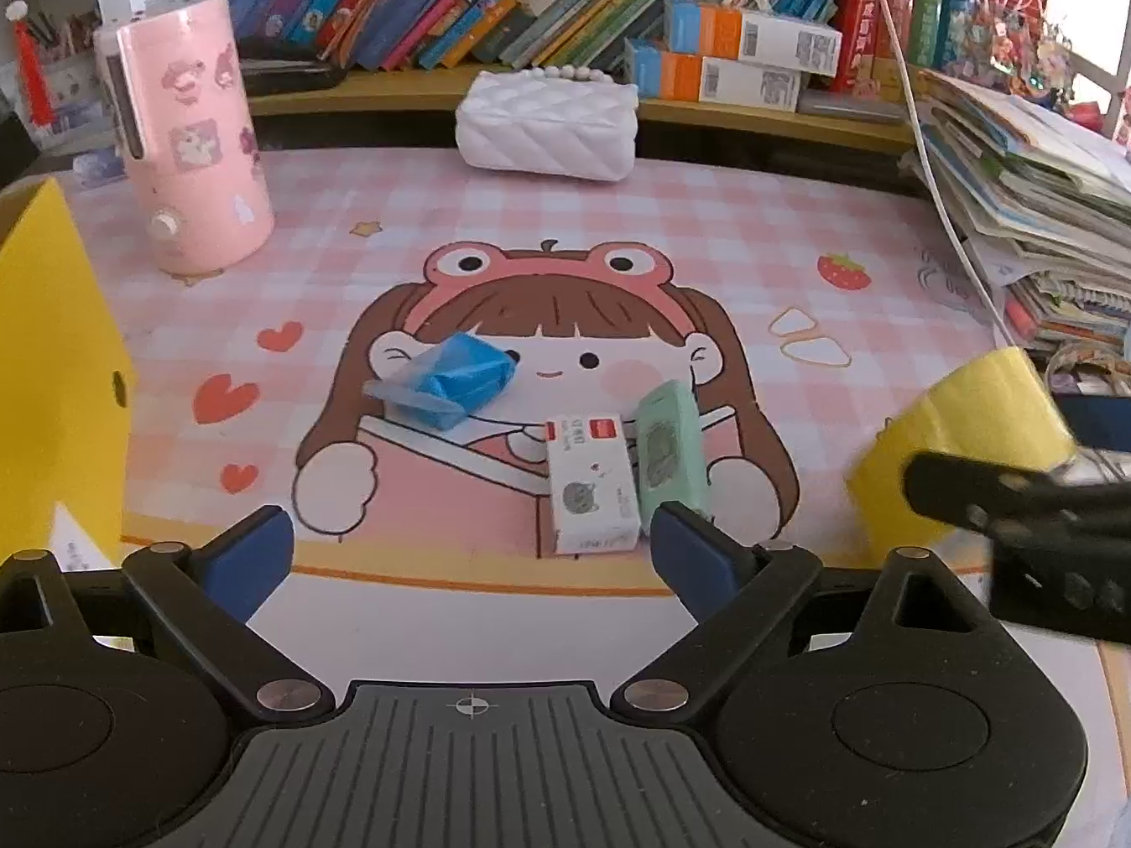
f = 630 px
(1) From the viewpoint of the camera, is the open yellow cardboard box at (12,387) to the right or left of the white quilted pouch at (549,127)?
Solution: left
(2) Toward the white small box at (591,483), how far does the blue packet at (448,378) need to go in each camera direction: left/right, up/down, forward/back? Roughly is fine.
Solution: right: 52 millimeters, down: 37 millimeters, back: 31 millimeters
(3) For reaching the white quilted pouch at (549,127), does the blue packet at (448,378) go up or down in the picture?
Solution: up
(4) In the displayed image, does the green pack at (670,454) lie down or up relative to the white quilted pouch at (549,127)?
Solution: down
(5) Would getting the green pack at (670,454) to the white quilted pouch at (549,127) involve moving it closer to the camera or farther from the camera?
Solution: farther
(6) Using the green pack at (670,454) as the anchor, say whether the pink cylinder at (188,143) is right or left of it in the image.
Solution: left
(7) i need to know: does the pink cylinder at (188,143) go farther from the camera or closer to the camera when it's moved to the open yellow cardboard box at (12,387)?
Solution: closer
